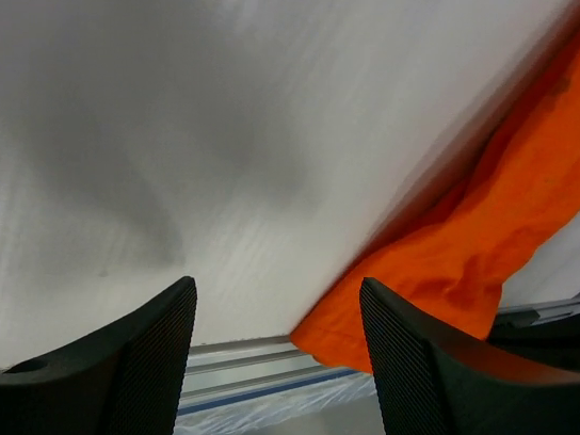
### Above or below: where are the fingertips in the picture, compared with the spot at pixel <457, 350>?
In the picture, the fingertips are above the spot at pixel <457, 350>.

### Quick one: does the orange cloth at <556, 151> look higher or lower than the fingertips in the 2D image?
In the 2D image, the orange cloth at <556, 151> appears higher than the fingertips.

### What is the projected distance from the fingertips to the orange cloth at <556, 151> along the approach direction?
Around 6.8 cm forward.

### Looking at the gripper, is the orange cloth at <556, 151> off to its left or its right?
Easy: right.

